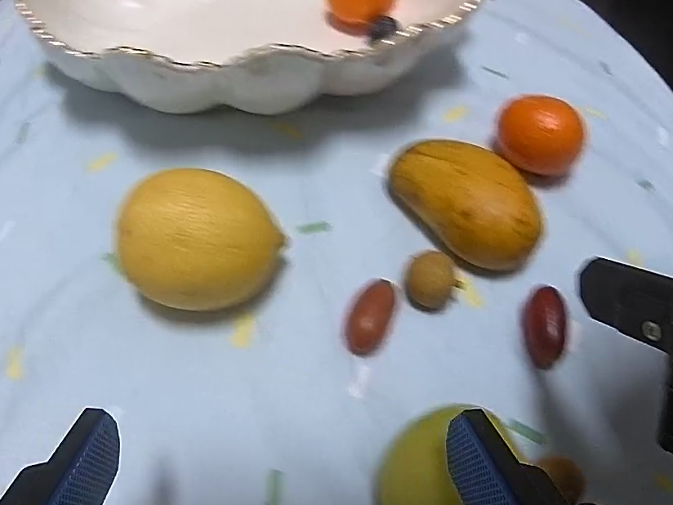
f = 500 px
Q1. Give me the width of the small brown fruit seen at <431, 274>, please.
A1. 0.020 m.

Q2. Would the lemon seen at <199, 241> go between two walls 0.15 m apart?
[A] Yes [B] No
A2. [A]

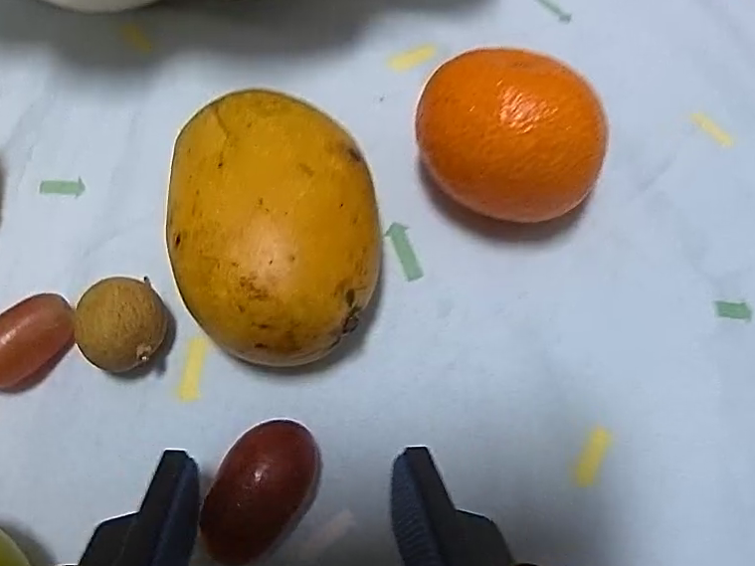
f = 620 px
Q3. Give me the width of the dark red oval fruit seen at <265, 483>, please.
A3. 0.019 m.

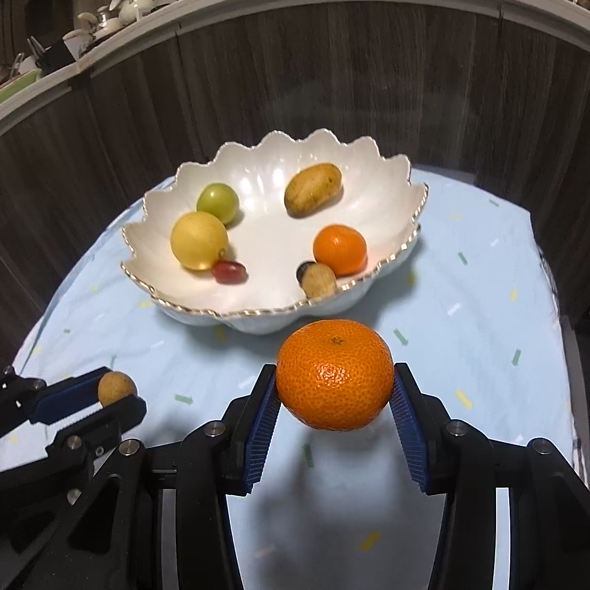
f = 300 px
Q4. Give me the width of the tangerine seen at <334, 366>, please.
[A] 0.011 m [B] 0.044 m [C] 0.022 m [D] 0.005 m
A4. [B]

